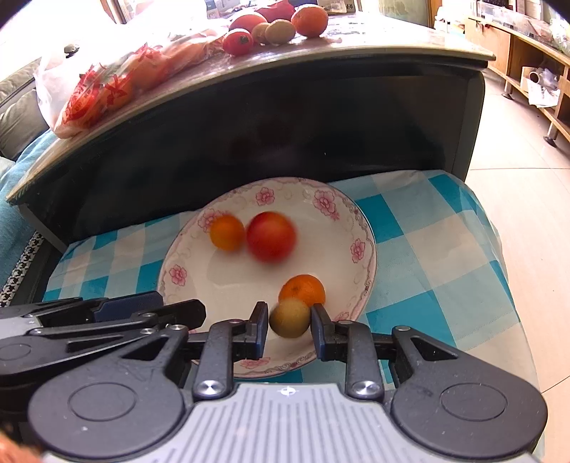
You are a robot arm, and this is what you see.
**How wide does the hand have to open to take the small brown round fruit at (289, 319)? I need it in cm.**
2.0 cm.

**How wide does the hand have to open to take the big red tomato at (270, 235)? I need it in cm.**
4.2 cm.

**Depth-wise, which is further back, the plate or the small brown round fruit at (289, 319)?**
The plate.

